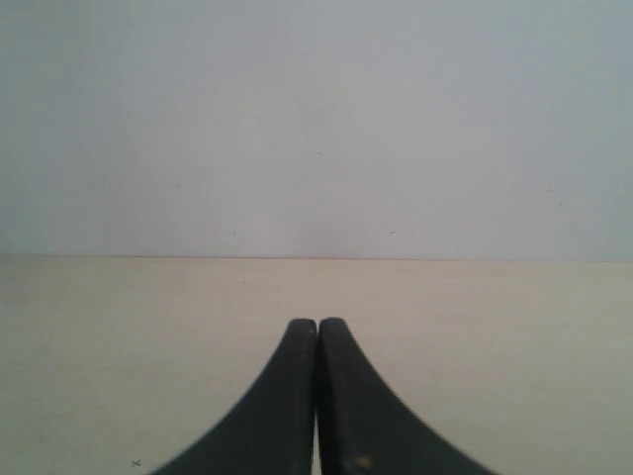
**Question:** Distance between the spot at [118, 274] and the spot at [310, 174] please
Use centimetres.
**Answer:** Roughly 35.2 centimetres.

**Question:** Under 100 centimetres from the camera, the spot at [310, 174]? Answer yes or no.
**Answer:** Yes.

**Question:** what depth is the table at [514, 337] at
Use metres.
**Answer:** Roughly 0.515 metres.

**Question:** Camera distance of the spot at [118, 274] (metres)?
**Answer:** Roughly 0.777 metres.

